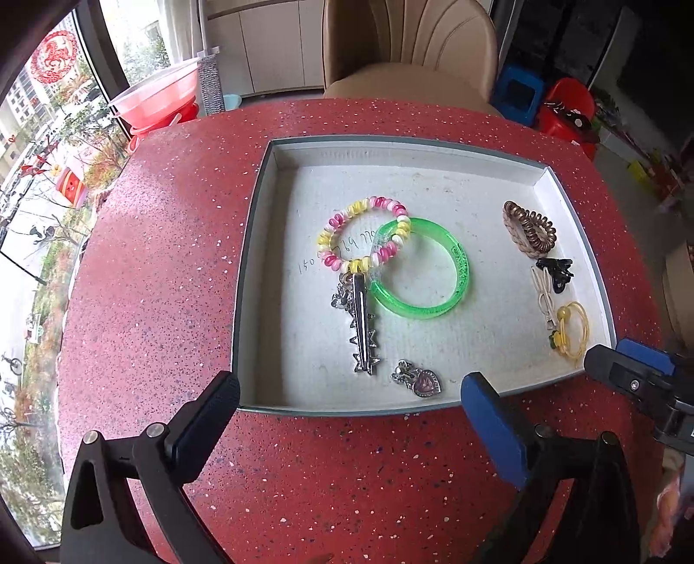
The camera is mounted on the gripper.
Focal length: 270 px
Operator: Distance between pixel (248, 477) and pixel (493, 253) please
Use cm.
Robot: 24.3 cm
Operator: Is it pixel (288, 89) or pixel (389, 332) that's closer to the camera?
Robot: Pixel (389, 332)
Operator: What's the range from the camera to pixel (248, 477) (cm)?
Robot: 13.4 cm
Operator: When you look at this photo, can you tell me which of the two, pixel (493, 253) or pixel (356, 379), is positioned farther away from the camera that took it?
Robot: Pixel (493, 253)
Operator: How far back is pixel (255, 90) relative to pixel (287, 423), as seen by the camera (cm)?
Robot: 92.1 cm
